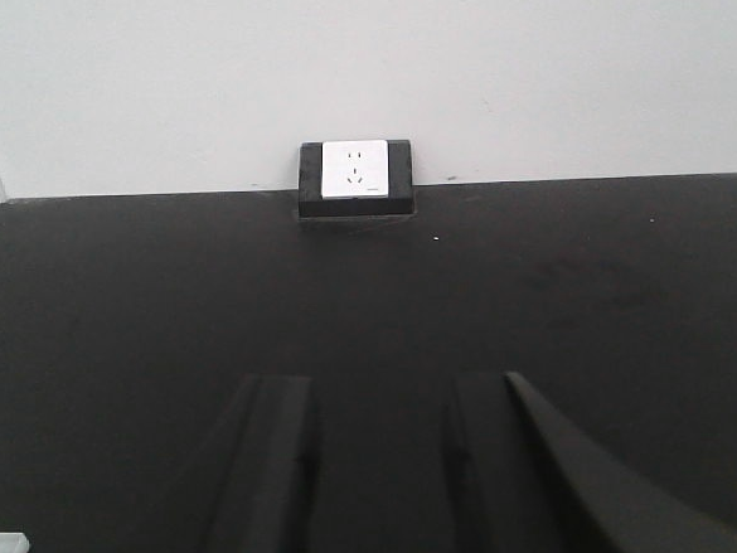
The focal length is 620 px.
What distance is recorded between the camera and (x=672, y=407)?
48.6 cm

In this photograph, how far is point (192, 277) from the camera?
68.1 cm

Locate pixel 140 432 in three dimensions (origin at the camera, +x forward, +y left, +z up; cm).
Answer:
(49.5, 17.7, -12.1)

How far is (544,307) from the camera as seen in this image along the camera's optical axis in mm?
601

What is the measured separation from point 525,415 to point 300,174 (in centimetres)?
72.3

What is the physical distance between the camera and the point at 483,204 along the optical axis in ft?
2.60

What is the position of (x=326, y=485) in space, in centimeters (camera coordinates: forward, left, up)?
(44.3, 2.9, -14.6)

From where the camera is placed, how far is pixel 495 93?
2.560 ft

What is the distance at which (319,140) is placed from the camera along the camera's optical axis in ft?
2.69

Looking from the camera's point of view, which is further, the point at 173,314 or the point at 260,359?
the point at 173,314

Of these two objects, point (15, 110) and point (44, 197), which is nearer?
point (15, 110)

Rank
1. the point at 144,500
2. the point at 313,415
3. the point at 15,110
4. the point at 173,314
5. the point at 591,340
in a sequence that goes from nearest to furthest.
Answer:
the point at 313,415 < the point at 144,500 < the point at 591,340 < the point at 173,314 < the point at 15,110

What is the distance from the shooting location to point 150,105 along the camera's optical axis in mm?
801

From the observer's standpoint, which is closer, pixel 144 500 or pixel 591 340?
pixel 144 500

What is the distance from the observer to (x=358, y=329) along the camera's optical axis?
59.0 centimetres

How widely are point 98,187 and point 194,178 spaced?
0.13 meters

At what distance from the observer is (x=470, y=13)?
0.73 metres

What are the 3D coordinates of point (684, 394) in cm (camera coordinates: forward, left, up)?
(49.7, -25.0, -9.3)

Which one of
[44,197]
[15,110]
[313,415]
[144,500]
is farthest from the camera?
[44,197]

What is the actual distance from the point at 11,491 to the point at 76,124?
0.52 meters

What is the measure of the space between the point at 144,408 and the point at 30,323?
196 millimetres

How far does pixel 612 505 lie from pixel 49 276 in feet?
2.39

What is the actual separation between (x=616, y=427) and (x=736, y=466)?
0.08m
